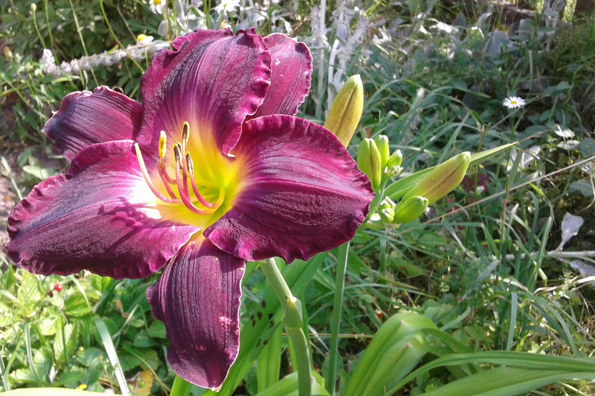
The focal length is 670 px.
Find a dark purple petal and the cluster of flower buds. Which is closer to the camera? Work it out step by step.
Dark purple petal: pixel (96, 219), depth ≈ 27.5 cm
Cluster of flower buds: pixel (416, 192), depth ≈ 32.0 cm
Depths: 27.5 < 32.0
Answer: dark purple petal
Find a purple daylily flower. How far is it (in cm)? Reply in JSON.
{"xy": [195, 186], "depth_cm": 27.1}
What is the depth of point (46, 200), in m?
0.282
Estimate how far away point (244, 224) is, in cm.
26.3
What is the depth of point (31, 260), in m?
0.269
